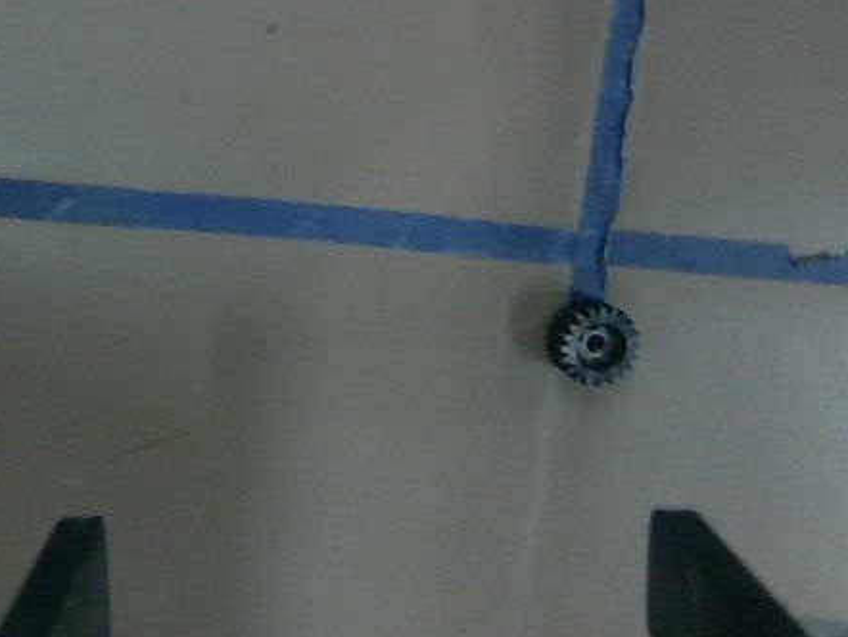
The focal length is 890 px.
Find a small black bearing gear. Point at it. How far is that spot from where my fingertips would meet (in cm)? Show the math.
Where the fingertips would meet: at (371, 533), depth ≈ 16.0 cm
Small black bearing gear: at (593, 336), depth ≈ 23.5 cm
Forward = object depth - fingertip depth = 23.5 - 16.0 = 7.5 cm
Right of the fingertips ≈ 6.5 cm
Down from the fingertips ≈ -2.5 cm
Total distance = √(forward² + right² + down²) = √(7.5² + 6.5² + (-2.5)²) = 10.2 cm
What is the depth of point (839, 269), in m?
0.24
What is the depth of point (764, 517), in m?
0.25
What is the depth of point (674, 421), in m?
0.25
